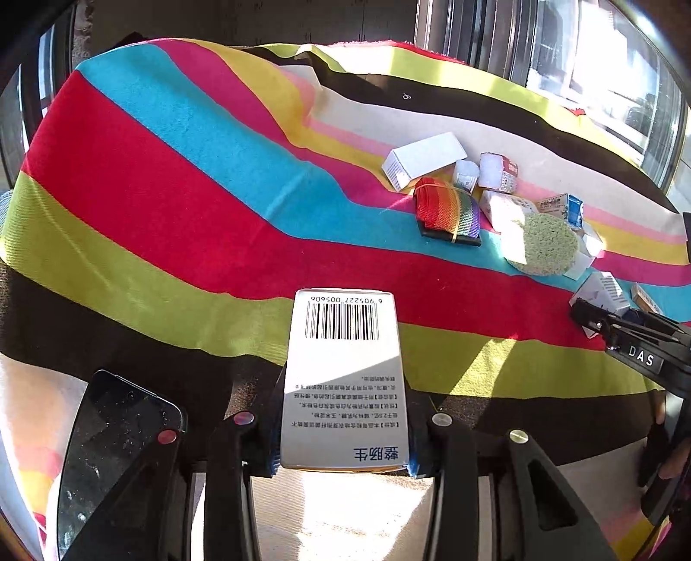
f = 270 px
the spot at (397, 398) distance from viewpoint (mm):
88
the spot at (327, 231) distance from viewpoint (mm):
223
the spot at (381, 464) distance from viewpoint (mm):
73
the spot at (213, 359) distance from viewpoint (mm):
140
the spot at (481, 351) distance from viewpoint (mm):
154
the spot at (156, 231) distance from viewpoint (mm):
142
